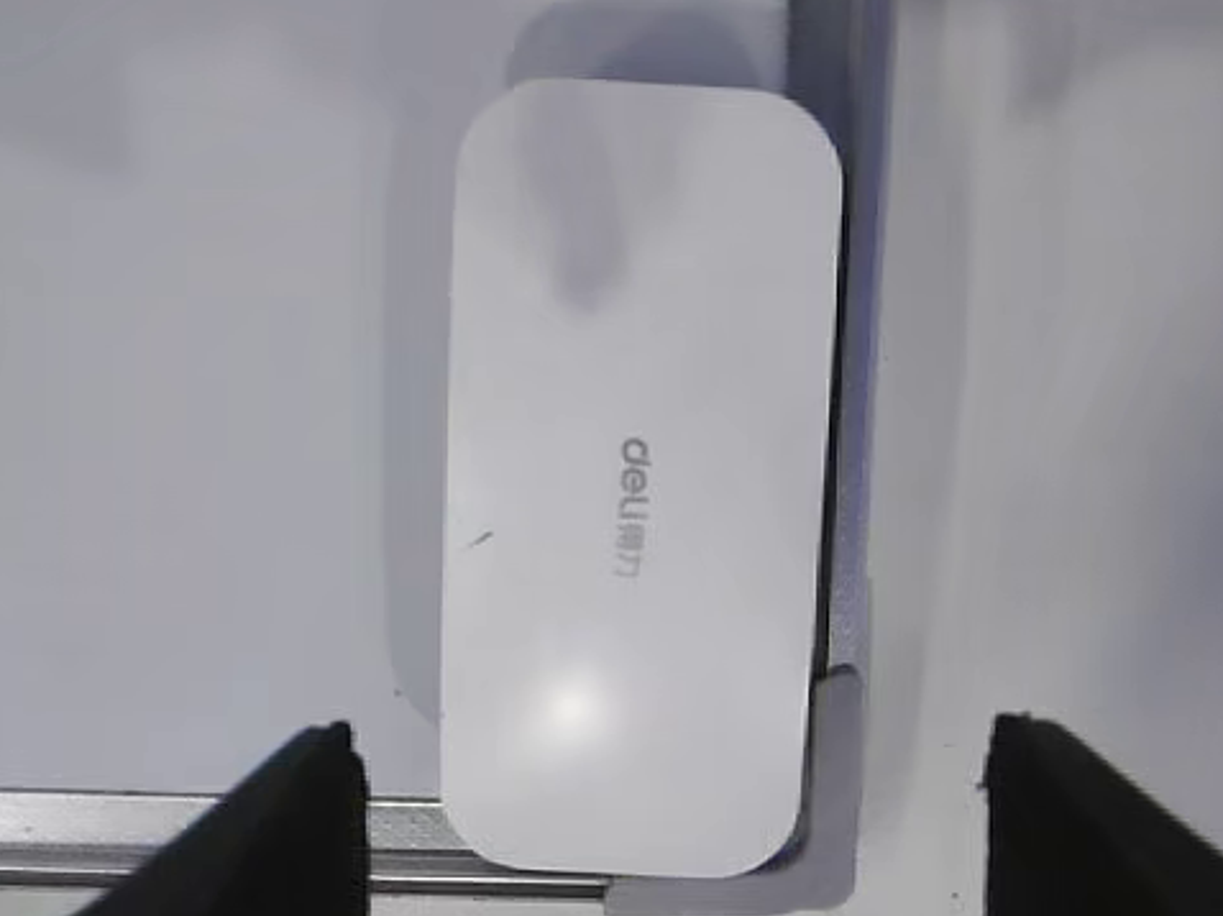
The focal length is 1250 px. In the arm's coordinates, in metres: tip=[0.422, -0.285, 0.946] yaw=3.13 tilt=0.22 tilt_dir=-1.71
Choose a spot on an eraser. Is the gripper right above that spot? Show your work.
Eraser: pixel (638, 472)
Going straight down, the gripper lands at: (647, 589)
Gap right in the image ≈ -0.002 m
Gap up in the image ≈ 0.019 m
Image right, in the arm's axes = (cos(yaw), sin(yaw)) = (cos(3.13), sin(3.13)) = (-1.000, 0.012)
Image up, in the arm's axes = (-sin(yaw), cos(yaw)) = (-0.012, -1.000)
Move = gap right · image right + gap up · image up = -0.002 · (-1.000, 0.012) + 0.019 · (-0.012, -1.000) = (0.002, -0.019) m
New position = tip + move = (0.422, -0.285) + (0.002, -0.019) = (0.424, -0.304) m
Length of the move = √(0.002² + (-0.019)²) = 0.019 m
Lined up (within 0.02 m)? 0.019 < 0.02, so yes
